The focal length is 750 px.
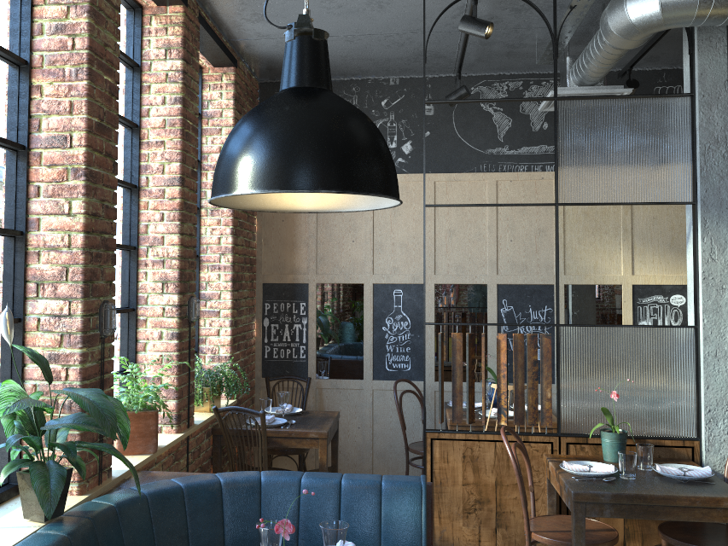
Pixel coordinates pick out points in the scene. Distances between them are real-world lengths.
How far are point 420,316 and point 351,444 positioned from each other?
3.79ft

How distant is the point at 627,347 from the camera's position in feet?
13.8

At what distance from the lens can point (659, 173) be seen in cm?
421

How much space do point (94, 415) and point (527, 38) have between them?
3.99 metres

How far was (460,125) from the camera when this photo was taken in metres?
6.03

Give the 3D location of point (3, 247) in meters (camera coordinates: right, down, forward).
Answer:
(-1.39, -0.10, 2.81)

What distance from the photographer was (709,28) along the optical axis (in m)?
4.14

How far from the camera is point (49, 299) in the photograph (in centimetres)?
290

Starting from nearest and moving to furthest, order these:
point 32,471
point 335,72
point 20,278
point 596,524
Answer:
point 32,471 < point 20,278 < point 596,524 < point 335,72

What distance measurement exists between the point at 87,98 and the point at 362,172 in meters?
1.59

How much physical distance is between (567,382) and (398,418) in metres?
2.05

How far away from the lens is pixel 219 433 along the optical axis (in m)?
4.76

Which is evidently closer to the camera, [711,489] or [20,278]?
[20,278]

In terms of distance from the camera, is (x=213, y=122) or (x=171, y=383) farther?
(x=213, y=122)

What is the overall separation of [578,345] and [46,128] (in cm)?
294

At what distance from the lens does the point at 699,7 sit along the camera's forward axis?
3592mm

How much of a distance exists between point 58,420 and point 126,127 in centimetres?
200

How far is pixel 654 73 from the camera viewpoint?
5940 mm

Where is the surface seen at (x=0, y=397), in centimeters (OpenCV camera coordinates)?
(-110, 38, 223)

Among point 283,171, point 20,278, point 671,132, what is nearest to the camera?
point 283,171

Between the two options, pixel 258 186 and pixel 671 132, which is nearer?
pixel 258 186

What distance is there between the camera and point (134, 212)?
410 centimetres

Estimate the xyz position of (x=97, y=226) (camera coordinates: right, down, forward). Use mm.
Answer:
(-1084, -189, 2992)
